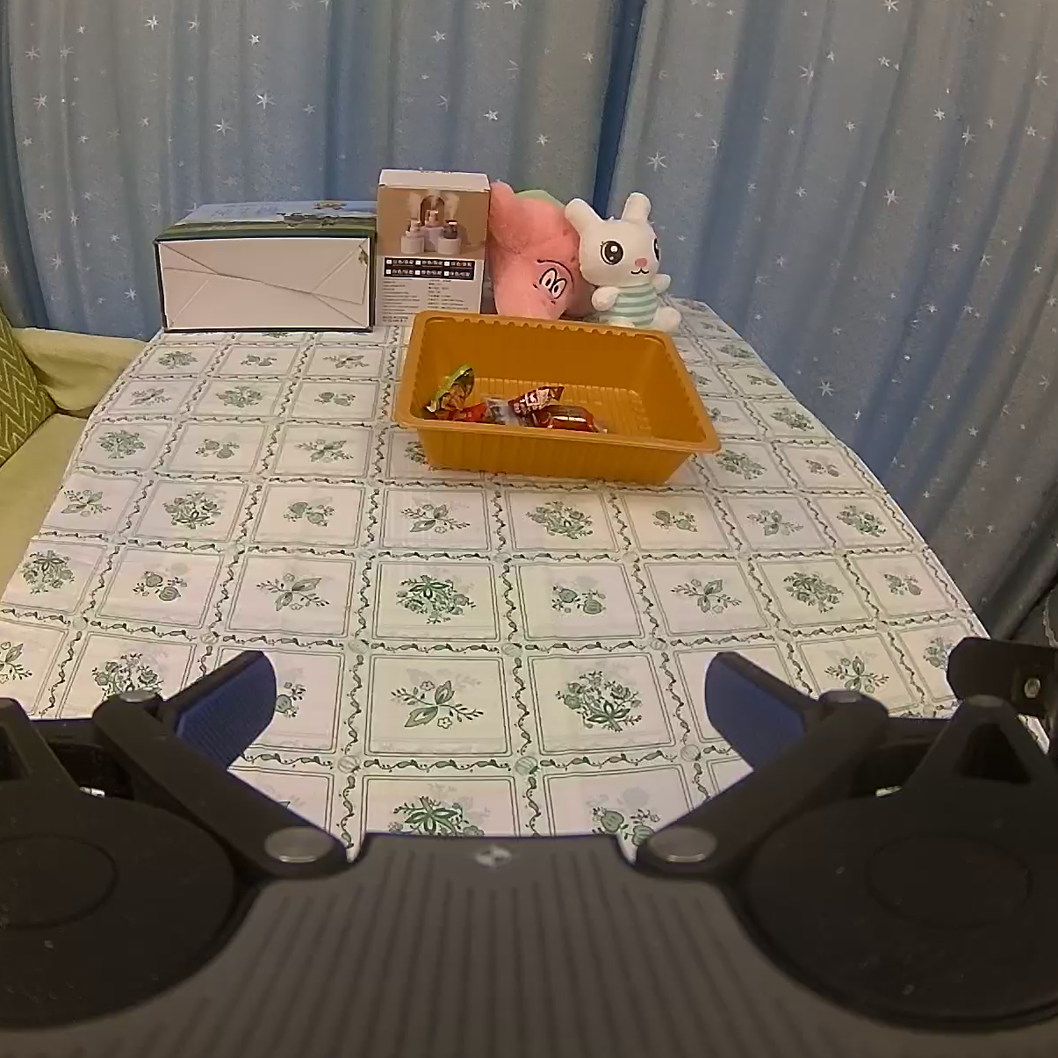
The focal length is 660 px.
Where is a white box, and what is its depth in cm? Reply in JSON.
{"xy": [271, 265], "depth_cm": 71.4}
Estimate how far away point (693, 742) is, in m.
0.37
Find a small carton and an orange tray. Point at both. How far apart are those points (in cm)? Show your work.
Small carton: at (432, 218), depth ≈ 72.0 cm
Orange tray: at (628, 377), depth ≈ 69.1 cm
Offset in the image plane ≈ 29.4 cm
Depth offset = 72.0 - 69.1 = 2.9 cm
Distance = sqrt(offset in the image plane^2 + depth offset^2) = sqrt(29.4^2 + 2.9^2) = 29.5 cm
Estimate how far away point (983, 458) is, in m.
1.06
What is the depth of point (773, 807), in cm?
6.5
